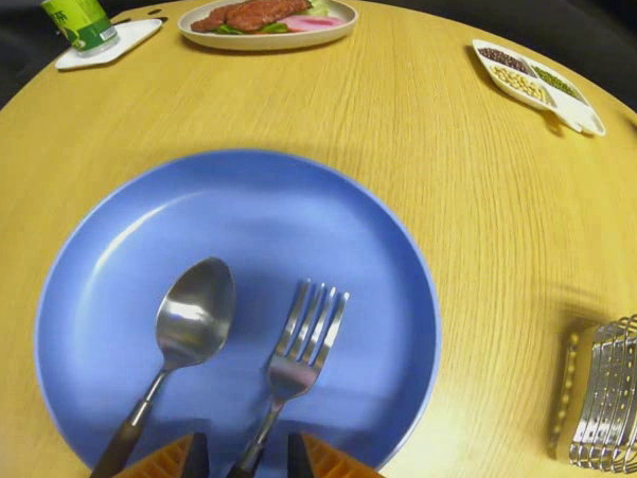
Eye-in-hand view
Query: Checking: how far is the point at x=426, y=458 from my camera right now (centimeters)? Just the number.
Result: 13.9
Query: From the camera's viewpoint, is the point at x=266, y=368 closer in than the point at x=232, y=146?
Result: yes
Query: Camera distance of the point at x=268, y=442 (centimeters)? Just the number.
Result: 13.9
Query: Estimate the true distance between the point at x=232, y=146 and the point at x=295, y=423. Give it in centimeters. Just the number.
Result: 20.7
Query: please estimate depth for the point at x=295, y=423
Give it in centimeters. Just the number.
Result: 14.4
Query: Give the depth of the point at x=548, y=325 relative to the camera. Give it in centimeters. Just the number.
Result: 17.5
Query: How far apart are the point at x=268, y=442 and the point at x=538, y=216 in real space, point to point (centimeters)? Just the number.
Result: 23.9
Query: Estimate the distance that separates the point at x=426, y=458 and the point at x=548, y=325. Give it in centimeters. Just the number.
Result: 11.6
